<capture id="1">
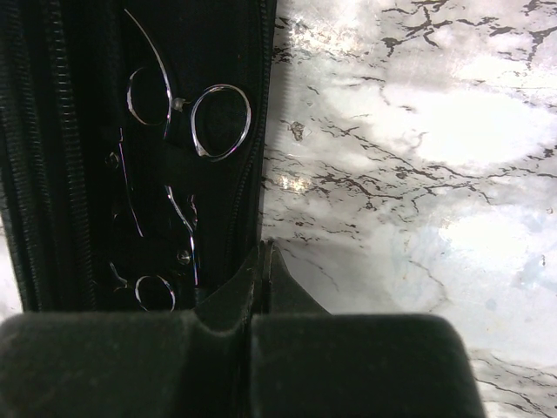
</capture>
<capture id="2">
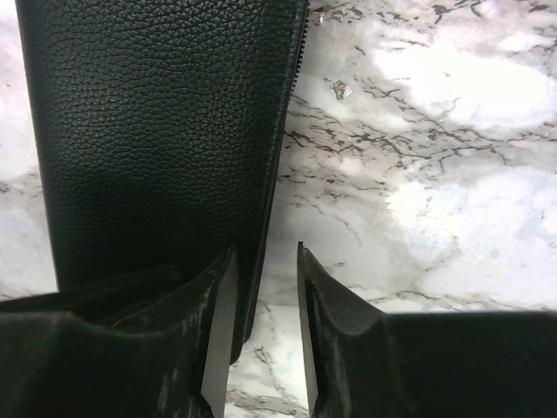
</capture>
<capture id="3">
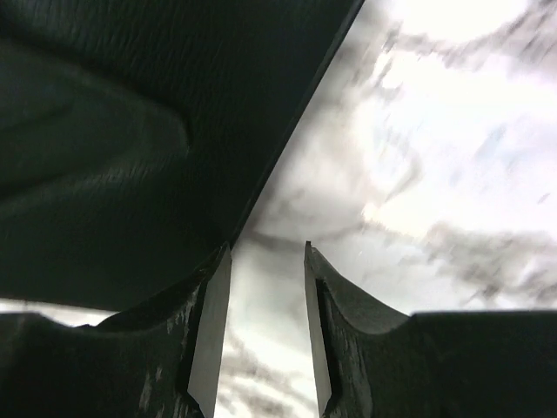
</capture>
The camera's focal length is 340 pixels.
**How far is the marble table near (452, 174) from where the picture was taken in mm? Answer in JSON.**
{"value_mm": 147}

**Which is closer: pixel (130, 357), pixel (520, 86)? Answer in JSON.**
{"value": "pixel (130, 357)"}

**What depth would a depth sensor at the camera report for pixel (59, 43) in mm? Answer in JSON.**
{"value_mm": 113}

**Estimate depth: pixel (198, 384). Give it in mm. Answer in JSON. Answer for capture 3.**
{"value_mm": 91}

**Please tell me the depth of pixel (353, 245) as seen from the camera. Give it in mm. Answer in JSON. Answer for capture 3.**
{"value_mm": 165}

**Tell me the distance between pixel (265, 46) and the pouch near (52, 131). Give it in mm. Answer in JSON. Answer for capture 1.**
{"value_mm": 91}

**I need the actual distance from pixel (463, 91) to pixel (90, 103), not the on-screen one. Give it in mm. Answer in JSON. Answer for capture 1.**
{"value_mm": 136}

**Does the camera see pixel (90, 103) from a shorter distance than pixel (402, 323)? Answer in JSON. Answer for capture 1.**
{"value": false}

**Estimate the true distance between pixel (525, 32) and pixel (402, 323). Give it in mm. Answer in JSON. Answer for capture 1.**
{"value_mm": 110}

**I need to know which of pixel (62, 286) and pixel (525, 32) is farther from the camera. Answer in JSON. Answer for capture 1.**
{"value": "pixel (62, 286)"}

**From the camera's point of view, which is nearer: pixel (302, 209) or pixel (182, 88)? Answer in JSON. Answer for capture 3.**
{"value": "pixel (182, 88)"}

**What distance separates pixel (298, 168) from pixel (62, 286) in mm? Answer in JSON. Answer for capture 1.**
{"value_mm": 127}

